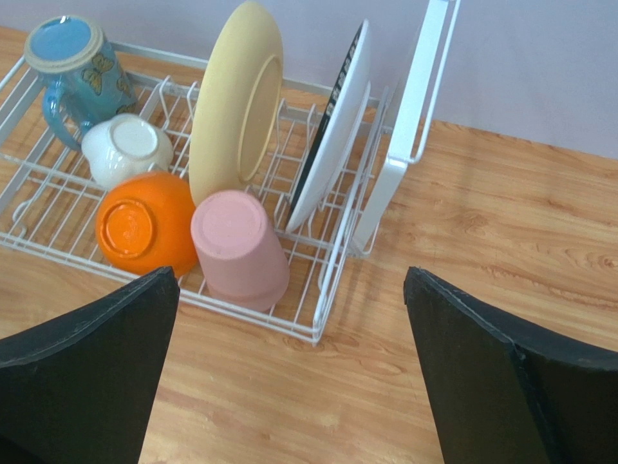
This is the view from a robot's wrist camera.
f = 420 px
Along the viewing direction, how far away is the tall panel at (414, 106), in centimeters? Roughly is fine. 27 cm
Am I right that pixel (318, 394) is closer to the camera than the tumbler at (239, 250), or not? no
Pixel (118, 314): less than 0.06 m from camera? no
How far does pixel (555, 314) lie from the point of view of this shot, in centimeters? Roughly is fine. 47 cm
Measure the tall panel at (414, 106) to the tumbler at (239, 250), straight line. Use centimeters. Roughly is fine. 16 cm
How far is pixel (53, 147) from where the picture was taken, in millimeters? 562 mm
